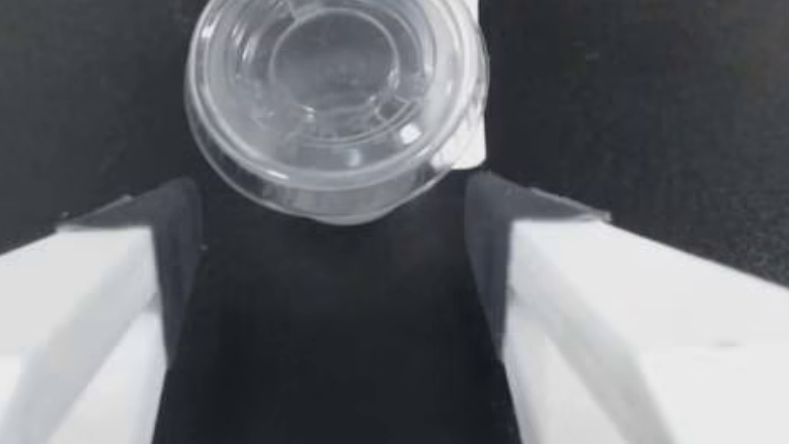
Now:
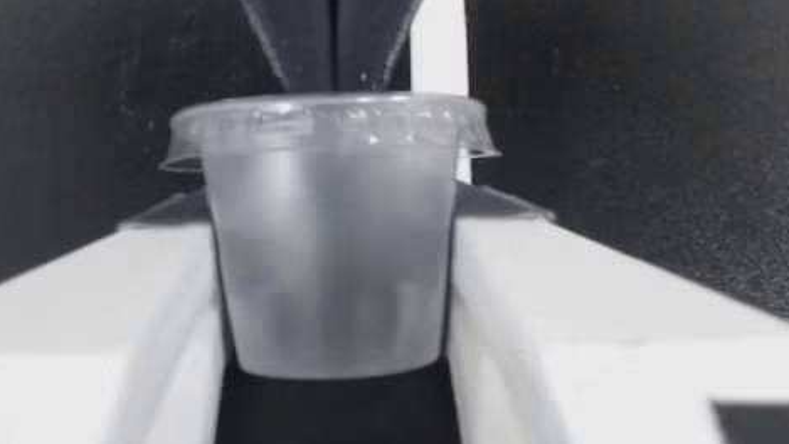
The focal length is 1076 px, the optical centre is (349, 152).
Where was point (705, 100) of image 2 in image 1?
[682, 5]
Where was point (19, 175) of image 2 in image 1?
[87, 71]
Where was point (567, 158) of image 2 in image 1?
[561, 54]
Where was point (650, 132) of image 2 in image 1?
[633, 31]
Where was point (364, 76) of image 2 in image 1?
moved
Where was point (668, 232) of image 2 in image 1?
[649, 114]
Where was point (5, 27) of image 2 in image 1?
out of view
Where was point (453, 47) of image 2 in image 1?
out of view
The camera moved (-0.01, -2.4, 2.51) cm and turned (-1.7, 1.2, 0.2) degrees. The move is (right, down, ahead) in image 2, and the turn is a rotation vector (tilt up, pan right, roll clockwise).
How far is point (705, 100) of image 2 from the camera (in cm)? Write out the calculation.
In image 1: (682, 5)
Lens distortion: small
Without the rotation = (682, 5) rotated by (1.7, -1.2, -0.2) degrees = (658, -28)
Parallax in y = -28 − 100 = -128 px
Pixels from centre = -28 − 152 = -180 px
Depth = (focal length × move down − pixels from centre × move ahead) ÷ parallax = (1076 × (-2.4) − (-180) × 2.51) ÷ (-128) = (-2582.4 − (-451.8)) ÷ (-128) = -2130.6 ÷ (-128) = 16.6 cm
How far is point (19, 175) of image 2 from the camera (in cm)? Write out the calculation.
In image 1: (87, 71)
Lens distortion: small
Without the rotation = (87, 71) rotated by (1.7, -1.2, -0.2) degrees = (62, 39)
Parallax in y = 39 − 175 = -136 px
Pixels from centre = 39 − 152 = -113 px
Depth = (focal length × move down − pixels from centre × move ahead) ÷ parallax = (1076 × (-2.4) − (-113) × 2.51) ÷ (-136) = (-2582.4 − (-283.63)) ÷ (-136) = -2298.77 ÷ (-136) = 16.9 cm
